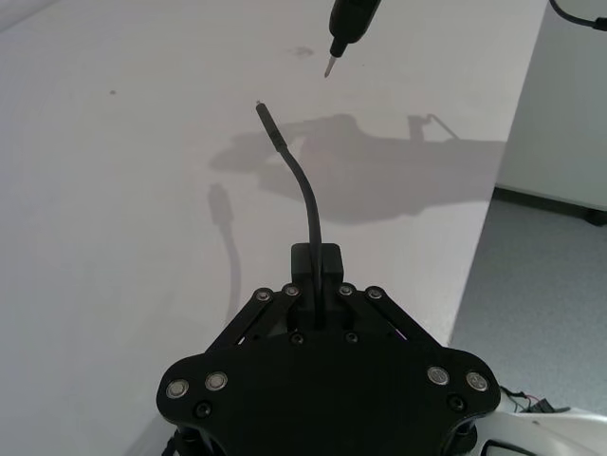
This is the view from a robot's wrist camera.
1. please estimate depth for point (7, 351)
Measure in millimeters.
205 millimeters.
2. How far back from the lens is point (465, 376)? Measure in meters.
It's roughly 0.100 meters from the lens.
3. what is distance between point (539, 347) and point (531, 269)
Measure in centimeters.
It comes to 24.8 centimeters.
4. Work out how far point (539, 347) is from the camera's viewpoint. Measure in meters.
About 1.015 meters from the camera.
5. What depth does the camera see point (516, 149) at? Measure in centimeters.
About 113.6 centimeters from the camera.
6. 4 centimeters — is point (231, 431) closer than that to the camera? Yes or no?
No
